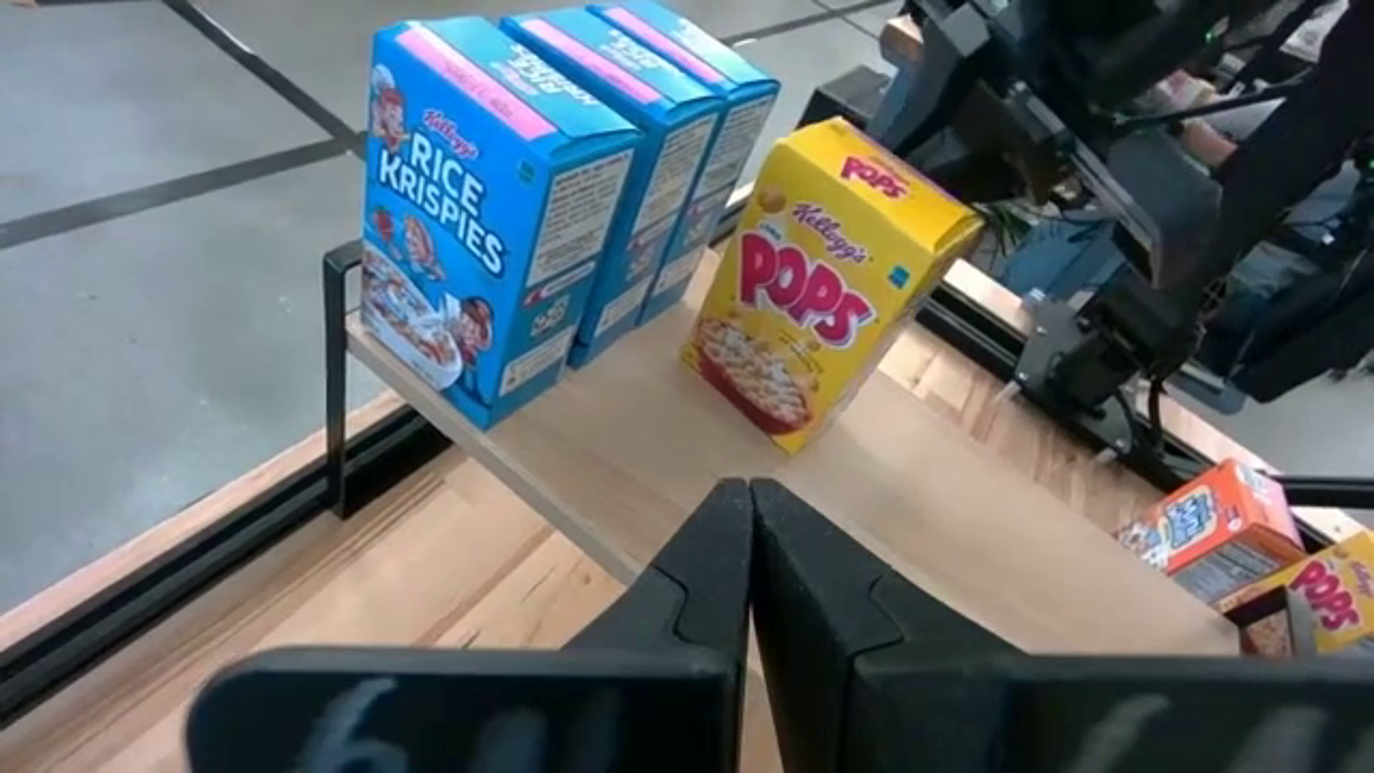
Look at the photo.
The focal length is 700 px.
Question: Facing the same way as the lens, would the orange box @ x=1214, y=535 be off to your right or left?
A) right
B) left
Answer: A

Question: Would the orange box @ x=1214, y=535 sit on the right once the photo is rotated through 180 degrees?
A) no
B) yes
Answer: A

